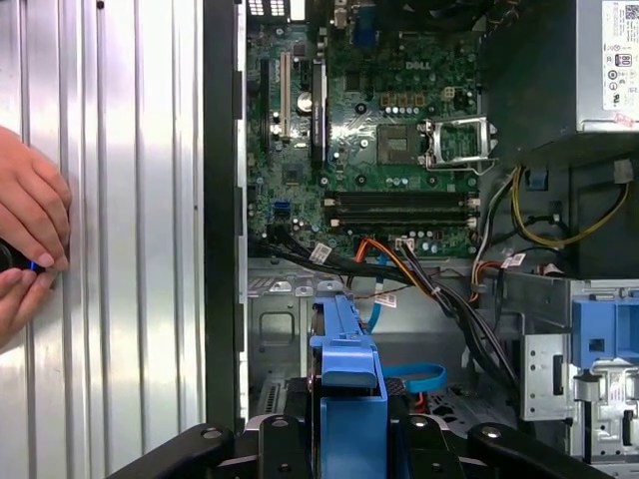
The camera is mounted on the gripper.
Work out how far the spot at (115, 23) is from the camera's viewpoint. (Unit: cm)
42.2
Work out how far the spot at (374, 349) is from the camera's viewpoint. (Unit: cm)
13.8
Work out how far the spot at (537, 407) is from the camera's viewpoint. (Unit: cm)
27.5
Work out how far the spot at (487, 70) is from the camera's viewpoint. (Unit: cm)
41.2
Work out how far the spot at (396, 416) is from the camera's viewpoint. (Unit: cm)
12.1
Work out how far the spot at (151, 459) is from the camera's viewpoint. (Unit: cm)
9.5
